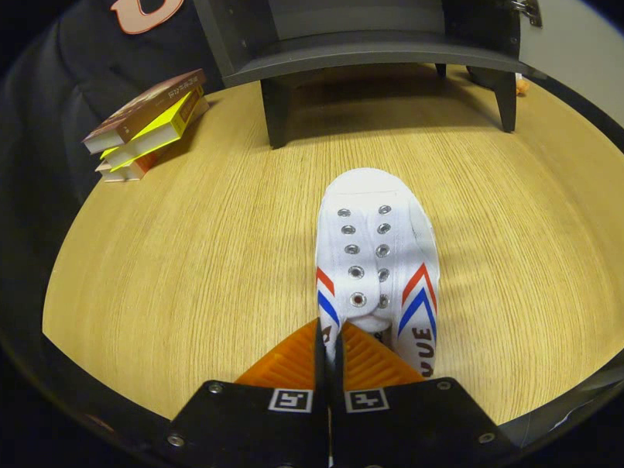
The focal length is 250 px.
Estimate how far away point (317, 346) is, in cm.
11.3
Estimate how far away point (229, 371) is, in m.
0.147
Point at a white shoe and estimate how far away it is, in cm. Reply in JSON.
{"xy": [377, 255], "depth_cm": 14.2}
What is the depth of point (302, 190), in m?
0.251
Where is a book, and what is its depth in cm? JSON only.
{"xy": [160, 133], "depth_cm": 29.3}
